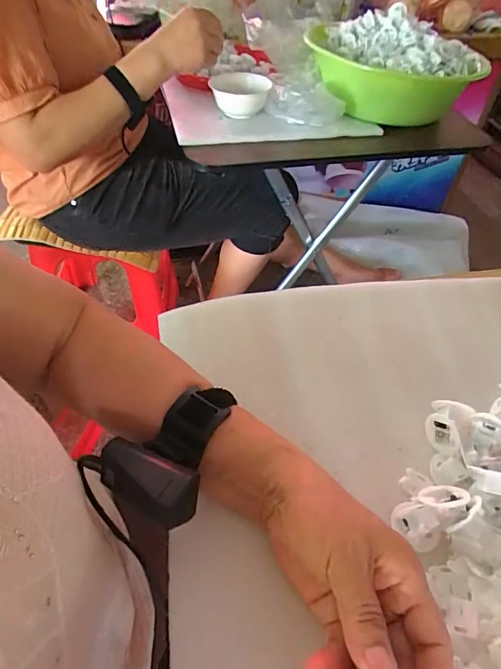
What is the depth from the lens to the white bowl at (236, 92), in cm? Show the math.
Edge pixels: (208, 85), (272, 85)
True size across the line of sight ≈ 11.6 cm
Apparent size = 272 − 208 = 64 px
Focal length ≈ 430 px
Distance = focal length × true size ÷ apparent size = 430 × 11.6 ÷ 64 = 77.9 cm
